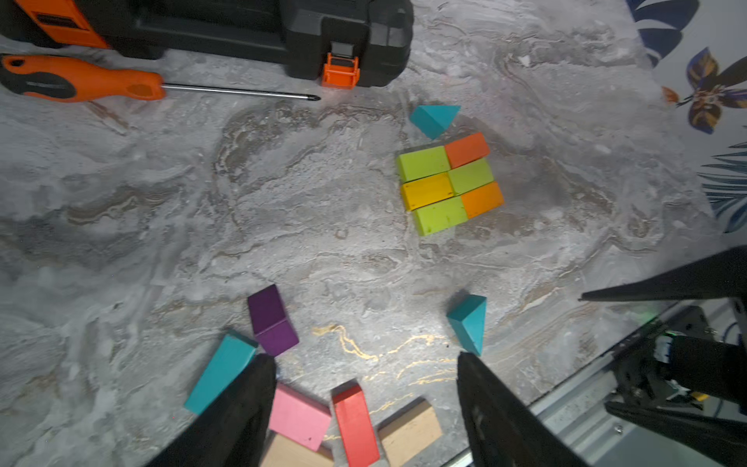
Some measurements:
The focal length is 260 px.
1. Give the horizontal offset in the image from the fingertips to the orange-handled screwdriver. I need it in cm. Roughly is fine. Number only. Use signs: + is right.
-24
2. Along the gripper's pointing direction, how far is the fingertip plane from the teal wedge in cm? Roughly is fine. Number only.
25
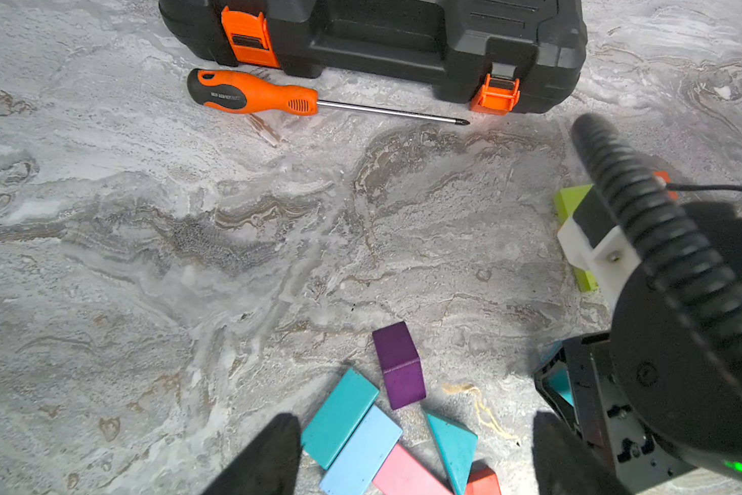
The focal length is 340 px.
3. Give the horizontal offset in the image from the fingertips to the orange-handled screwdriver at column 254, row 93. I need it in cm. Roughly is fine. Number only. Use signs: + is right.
-15
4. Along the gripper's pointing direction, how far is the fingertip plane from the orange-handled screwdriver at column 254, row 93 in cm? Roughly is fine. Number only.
27
